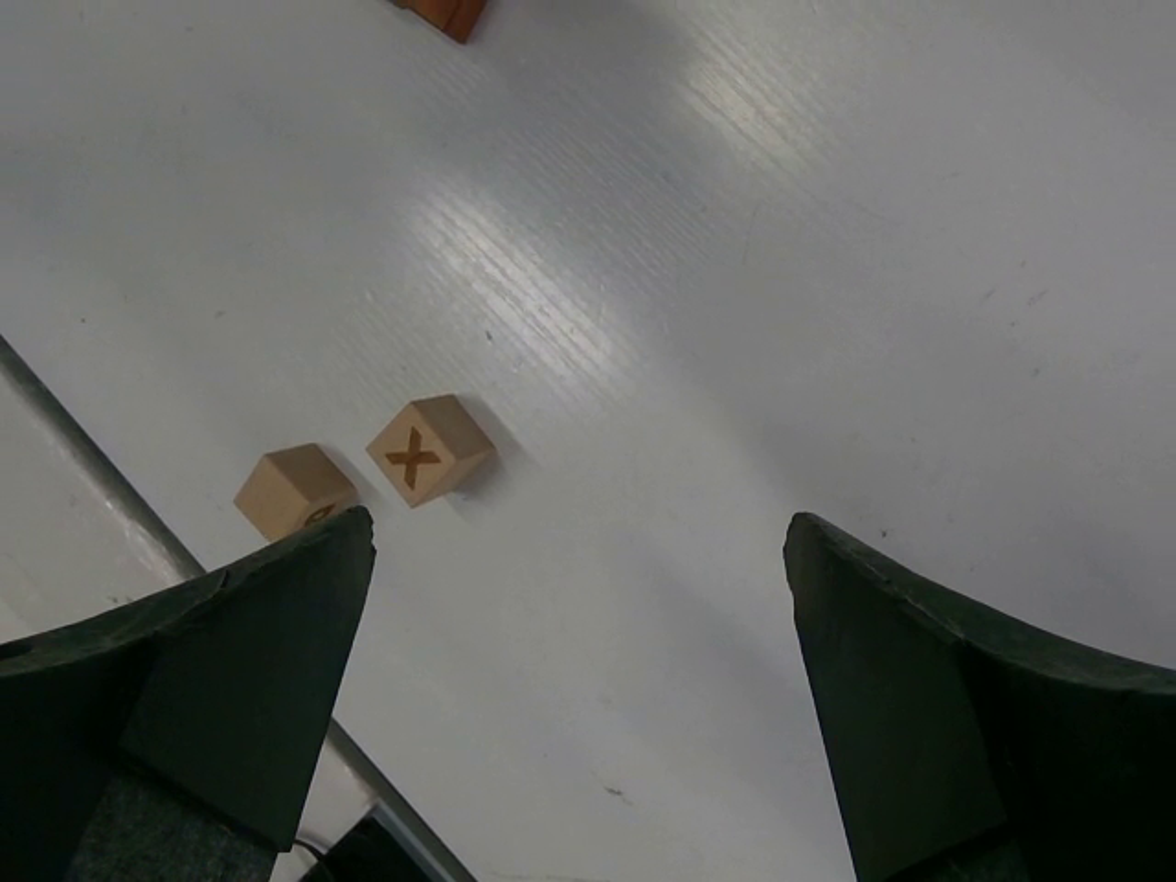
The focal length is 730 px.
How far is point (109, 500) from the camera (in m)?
0.367
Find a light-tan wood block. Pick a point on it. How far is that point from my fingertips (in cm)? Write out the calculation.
Where the fingertips would meet: pixel (576, 526), depth ≈ 14.9 cm
Light-tan wood block: pixel (430, 449), depth ≈ 26.9 cm
Forward = object depth − fingertip depth = 26.9 − 14.9 = 12.0 cm
Right of the fingertips ≈ -5.8 cm
Down from the fingertips ≈ -1.4 cm
Straight-line distance = √(forward² + right² + down²) = √(12.0² + (-5.8)² + (-1.4)²) = 13.4 cm
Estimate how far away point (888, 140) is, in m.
0.229
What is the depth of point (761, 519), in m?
0.262
